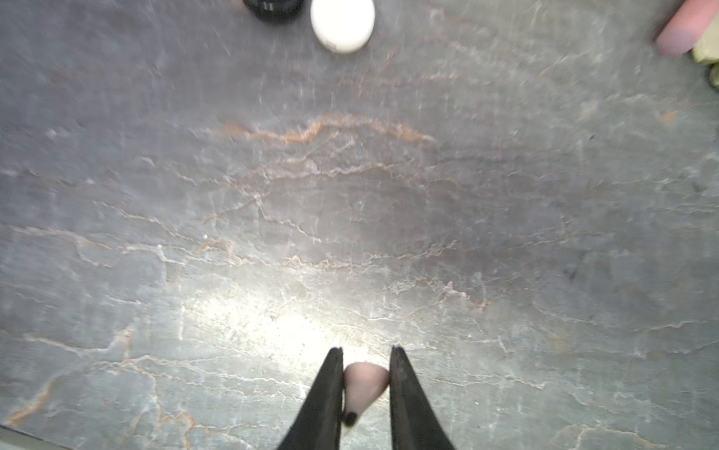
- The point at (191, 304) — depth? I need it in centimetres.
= 20.1
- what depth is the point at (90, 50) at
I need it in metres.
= 0.200
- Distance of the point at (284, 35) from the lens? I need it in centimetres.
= 20.9
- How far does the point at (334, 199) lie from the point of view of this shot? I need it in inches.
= 8.2
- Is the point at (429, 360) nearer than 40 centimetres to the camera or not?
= yes
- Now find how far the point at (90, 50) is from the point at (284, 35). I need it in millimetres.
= 149
